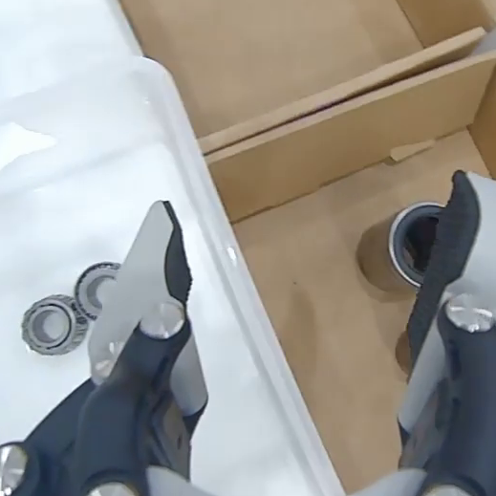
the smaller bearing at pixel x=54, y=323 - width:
37 millimetres
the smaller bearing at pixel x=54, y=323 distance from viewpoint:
287 millimetres
